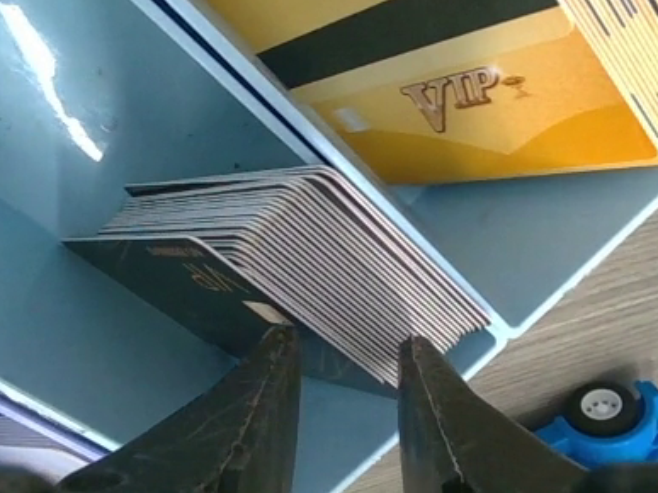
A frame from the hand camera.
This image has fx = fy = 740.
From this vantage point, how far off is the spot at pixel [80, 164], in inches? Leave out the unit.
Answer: 7.7
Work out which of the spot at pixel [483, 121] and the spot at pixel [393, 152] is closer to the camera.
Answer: spot at pixel [483, 121]
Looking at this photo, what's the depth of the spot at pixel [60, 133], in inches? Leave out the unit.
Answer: 7.6
